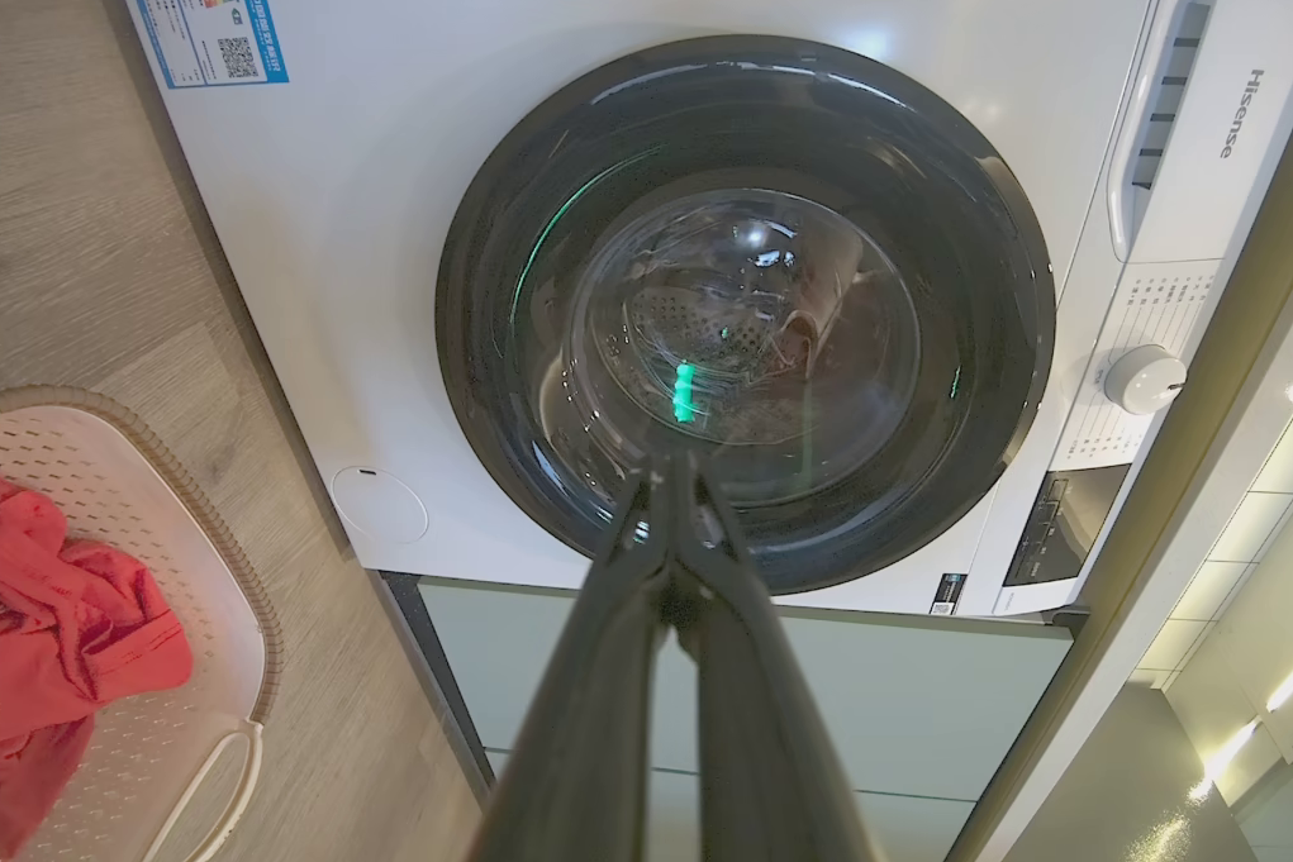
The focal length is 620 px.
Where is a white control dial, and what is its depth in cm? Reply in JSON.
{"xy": [1142, 385], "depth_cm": 47.1}
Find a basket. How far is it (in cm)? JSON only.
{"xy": [51, 436], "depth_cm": 32.8}
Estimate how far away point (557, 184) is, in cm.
43.8
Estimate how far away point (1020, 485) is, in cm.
54.6
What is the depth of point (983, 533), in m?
0.581
